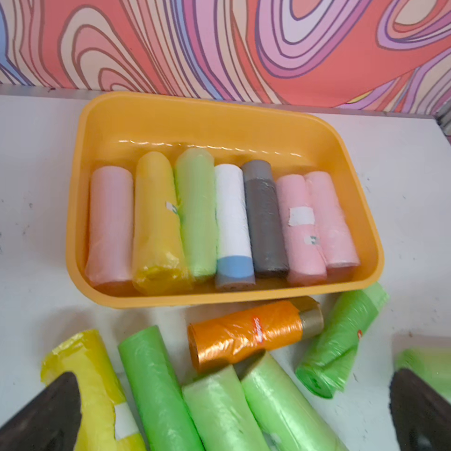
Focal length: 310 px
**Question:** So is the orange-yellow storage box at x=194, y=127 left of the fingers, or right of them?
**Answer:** Left

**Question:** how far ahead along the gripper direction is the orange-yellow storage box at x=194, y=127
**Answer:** 37 cm

